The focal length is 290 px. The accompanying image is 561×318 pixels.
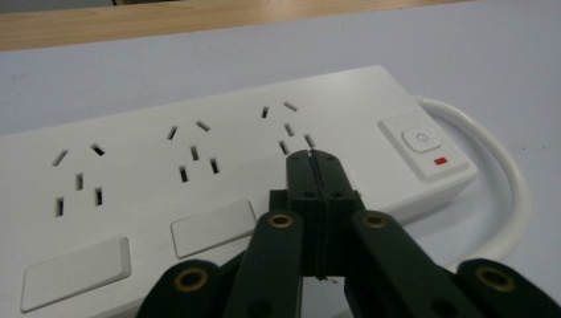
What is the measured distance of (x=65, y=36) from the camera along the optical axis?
24.1 centimetres

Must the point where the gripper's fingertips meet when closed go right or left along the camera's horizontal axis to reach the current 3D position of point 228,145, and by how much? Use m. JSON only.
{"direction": "left", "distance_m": 0.033}

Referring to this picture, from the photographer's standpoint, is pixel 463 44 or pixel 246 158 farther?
pixel 463 44

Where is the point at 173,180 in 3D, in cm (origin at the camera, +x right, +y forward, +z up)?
(-4.3, 11.4, -0.9)

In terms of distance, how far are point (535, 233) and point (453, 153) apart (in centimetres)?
6.2

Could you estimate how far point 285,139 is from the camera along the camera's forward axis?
0.132 meters

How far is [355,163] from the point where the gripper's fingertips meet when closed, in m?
0.028

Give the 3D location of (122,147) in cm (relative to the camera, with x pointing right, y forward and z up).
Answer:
(-6.7, 12.1, 0.5)

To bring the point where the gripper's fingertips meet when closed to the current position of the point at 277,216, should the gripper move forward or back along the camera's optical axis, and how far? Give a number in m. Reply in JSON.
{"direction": "back", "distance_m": 0.039}

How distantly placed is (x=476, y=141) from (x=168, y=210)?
0.597 feet

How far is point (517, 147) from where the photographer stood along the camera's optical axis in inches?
7.03

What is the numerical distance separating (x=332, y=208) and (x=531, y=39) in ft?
1.030

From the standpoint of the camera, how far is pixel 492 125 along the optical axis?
7.45 inches

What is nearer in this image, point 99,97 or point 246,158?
point 246,158

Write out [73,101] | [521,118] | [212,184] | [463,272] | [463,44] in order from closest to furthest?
[463,272]
[212,184]
[73,101]
[521,118]
[463,44]

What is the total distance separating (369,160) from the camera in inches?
5.10

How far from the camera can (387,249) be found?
0.062m

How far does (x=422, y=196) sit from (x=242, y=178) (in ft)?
0.252

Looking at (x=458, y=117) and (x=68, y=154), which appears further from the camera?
(x=458, y=117)

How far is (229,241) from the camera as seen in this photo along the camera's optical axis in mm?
102

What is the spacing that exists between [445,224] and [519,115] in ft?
0.388

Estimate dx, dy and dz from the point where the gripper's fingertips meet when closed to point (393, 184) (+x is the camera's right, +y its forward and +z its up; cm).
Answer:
(3.9, 0.9, -0.4)

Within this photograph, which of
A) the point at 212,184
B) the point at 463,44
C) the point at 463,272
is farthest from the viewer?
the point at 463,44

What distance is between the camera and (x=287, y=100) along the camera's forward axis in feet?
0.486

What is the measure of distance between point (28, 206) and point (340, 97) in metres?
0.142

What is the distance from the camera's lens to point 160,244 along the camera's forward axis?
99mm

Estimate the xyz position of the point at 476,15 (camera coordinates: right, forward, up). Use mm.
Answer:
(197, 286, 145)
